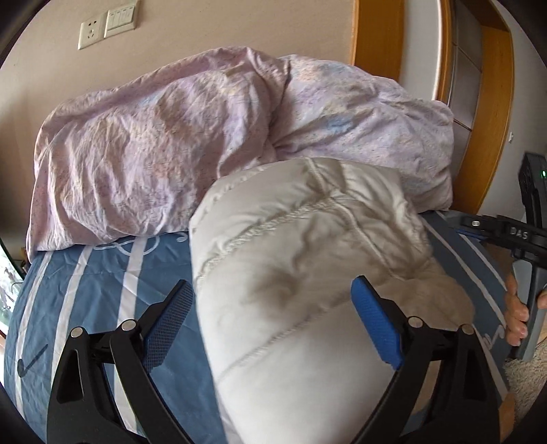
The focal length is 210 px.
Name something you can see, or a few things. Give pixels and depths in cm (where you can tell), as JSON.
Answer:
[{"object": "wall socket", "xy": [92, 33]}, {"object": "bed", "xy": [102, 283], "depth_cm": 24.7}, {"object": "crumpled lilac quilt", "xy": [164, 150], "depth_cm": 27.9}]

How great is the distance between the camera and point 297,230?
0.170 meters

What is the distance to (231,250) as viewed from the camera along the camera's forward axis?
171 mm

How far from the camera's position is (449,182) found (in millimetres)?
475

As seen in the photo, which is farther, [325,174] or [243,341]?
[325,174]

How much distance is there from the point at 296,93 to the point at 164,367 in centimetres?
47.0

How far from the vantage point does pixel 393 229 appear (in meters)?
0.191

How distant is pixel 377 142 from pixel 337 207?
0.932 feet

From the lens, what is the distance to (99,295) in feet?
0.752

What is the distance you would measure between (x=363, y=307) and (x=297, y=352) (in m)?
0.049

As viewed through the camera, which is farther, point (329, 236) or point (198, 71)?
point (198, 71)

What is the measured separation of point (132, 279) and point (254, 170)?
0.250 meters

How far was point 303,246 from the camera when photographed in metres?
0.160

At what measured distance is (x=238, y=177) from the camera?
0.236m

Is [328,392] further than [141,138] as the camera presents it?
No

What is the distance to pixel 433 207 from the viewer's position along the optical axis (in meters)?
0.481

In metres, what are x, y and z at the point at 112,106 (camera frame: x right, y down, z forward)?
(-0.302, -0.217, 0.266)

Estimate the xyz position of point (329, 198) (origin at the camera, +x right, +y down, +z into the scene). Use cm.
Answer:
(5.5, -2.2, 19.8)
